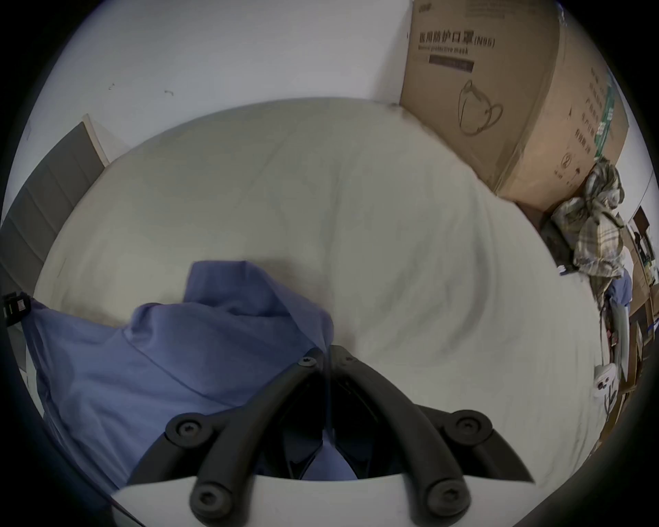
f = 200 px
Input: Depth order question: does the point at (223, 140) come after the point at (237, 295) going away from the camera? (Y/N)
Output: Y.
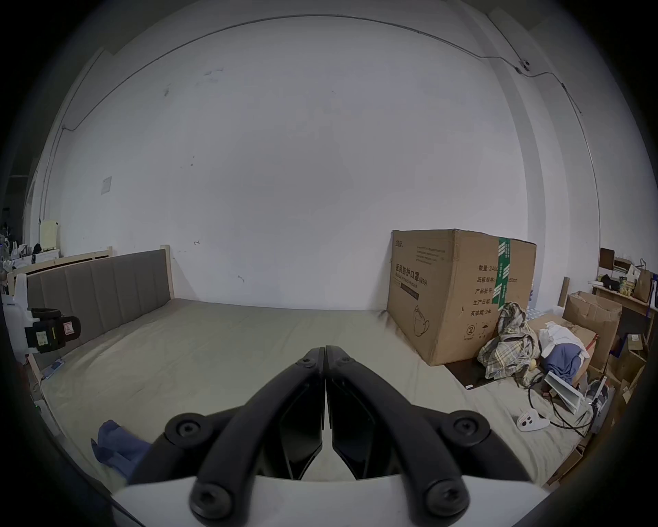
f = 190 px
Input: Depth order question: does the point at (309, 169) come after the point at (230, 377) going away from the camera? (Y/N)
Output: Y.
